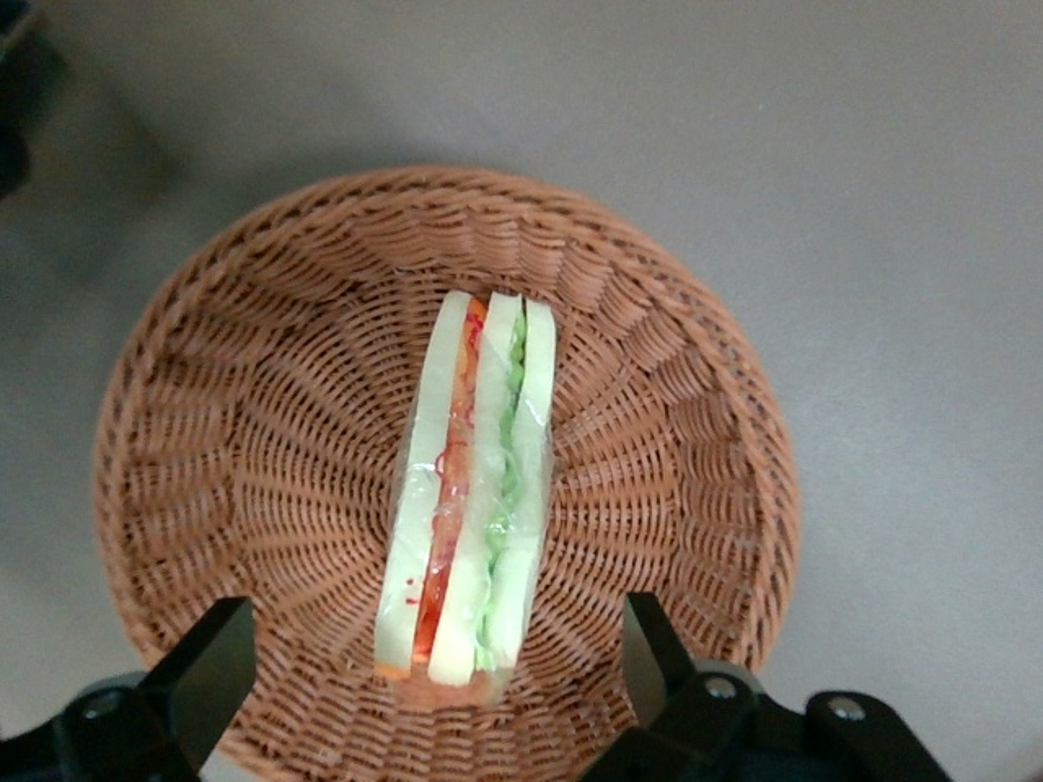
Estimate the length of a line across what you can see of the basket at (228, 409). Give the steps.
Physical span ≈ 28.4 cm
Edge pixels: (95, 474), (794, 474)
Span in the image = 794 - 95 = 699 px
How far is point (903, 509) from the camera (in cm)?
30.2
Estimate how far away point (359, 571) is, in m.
0.308
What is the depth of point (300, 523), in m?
0.306
